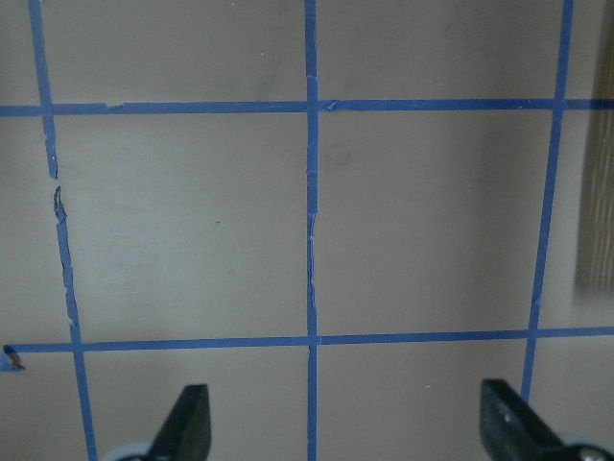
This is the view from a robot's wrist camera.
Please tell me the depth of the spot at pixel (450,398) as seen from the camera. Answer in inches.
It's about 19.7in away.
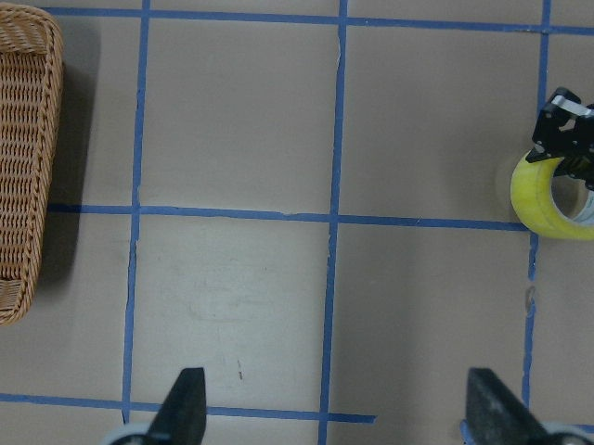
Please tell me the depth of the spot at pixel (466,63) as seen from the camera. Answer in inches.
It's about 20.4in away.
